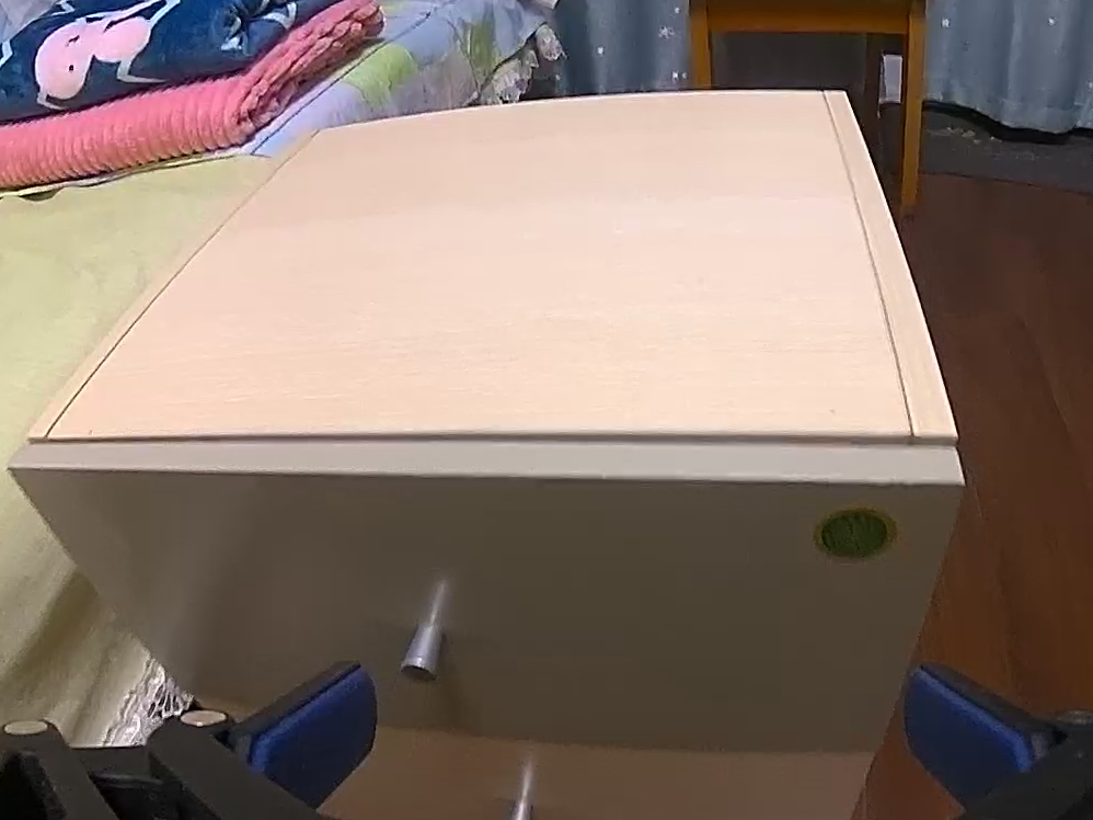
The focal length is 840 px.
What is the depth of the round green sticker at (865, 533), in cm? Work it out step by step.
Actual size: about 2.6 cm
Opposite edges: (815, 533), (895, 533)
Size in pixels = 895 - 815 = 80 px
Distance = focal length * actual size / size in pixels = 840 * 2.6 / 80 = 27.3 cm
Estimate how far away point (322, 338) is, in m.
0.335
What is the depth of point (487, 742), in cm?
41.3
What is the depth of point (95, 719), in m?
0.529
